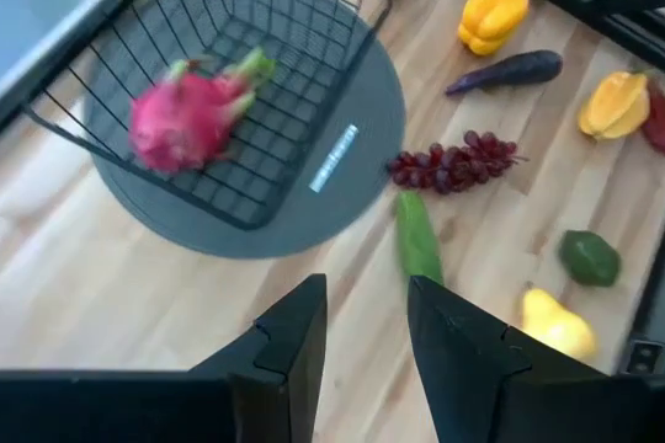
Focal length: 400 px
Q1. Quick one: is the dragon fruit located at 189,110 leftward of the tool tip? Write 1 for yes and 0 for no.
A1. 1

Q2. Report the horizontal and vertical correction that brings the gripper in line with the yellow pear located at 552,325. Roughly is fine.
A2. right by 207 mm and down by 177 mm

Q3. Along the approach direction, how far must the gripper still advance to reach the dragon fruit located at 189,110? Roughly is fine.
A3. 284 mm

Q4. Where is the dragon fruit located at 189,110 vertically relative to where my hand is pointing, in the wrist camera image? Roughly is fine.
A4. up by 30 mm

